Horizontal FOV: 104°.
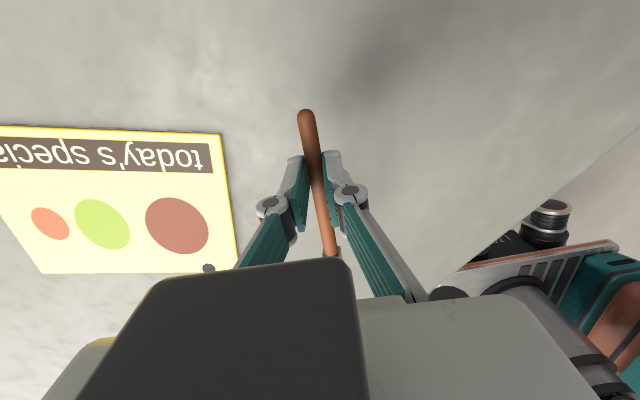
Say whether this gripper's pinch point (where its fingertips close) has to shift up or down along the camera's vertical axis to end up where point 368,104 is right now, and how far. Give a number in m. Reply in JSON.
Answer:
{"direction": "up", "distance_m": 0.083}

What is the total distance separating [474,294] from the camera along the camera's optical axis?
731mm

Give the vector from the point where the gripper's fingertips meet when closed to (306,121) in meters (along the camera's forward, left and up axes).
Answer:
(-0.014, 0.006, 0.035)

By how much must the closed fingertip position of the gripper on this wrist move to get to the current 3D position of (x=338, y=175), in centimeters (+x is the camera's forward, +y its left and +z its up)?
(-2.8, -1.3, 0.0)

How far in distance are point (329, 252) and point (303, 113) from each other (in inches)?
4.48

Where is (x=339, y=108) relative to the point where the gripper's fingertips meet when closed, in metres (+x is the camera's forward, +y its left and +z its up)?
(0.087, -0.023, 0.079)

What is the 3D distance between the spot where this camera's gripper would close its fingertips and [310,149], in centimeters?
2.0

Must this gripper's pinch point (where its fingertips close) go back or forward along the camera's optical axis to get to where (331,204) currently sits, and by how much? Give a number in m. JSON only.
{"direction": "back", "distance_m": 0.038}

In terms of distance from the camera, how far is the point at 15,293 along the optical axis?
362mm

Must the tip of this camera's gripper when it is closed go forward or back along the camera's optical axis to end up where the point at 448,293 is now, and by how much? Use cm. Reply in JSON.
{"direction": "back", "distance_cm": 11.6}

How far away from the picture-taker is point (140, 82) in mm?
235

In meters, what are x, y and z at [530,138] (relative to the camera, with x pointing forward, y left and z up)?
(0.291, -0.241, 0.070)

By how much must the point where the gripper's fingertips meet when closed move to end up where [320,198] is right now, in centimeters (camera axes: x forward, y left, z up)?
(1.4, -0.3, -1.3)

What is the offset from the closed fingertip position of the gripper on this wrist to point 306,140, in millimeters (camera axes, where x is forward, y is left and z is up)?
(-8, 6, 24)

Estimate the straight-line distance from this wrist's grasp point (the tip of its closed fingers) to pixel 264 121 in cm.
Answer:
12.4

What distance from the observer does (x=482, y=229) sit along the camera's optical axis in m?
0.358

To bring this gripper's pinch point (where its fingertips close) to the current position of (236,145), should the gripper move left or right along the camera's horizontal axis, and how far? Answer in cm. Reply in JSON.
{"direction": "left", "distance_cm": 8.7}

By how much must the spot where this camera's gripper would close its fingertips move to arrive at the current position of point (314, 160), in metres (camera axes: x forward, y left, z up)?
(-0.001, 0.001, 0.012)
